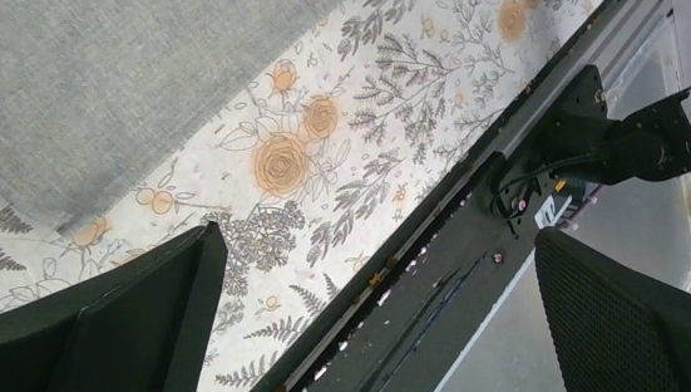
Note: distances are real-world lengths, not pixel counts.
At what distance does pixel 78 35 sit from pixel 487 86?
0.32 m

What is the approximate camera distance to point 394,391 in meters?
0.45

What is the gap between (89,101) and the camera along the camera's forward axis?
0.902 ft

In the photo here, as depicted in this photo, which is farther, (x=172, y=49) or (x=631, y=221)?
(x=631, y=221)

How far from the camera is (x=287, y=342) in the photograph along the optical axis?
1.243 ft

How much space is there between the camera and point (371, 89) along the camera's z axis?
1.257 ft

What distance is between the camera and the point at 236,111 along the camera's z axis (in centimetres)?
32.4

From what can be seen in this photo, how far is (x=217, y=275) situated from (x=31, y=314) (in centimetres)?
6.0

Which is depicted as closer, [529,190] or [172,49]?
[172,49]

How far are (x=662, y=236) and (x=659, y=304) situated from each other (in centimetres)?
79.8

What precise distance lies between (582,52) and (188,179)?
436mm

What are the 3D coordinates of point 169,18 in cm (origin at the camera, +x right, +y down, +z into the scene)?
(-9.4, -9.5, 29.0)

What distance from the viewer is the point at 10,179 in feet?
0.86

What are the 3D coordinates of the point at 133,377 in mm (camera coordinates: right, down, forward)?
(-38, 32, 101)

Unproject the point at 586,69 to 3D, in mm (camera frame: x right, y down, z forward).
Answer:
(255, -133, 546)

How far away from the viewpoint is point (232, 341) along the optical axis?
0.35 meters

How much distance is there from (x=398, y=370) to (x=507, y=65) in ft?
0.92

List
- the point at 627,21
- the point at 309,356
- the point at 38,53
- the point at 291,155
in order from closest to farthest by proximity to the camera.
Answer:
the point at 38,53, the point at 291,155, the point at 309,356, the point at 627,21

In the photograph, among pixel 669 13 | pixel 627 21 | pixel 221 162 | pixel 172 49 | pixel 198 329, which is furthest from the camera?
pixel 669 13

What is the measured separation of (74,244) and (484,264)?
0.34 metres

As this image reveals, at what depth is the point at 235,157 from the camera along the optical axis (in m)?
0.33

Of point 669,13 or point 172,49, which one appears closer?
point 172,49

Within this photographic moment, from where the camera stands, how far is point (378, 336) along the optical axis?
0.43 m
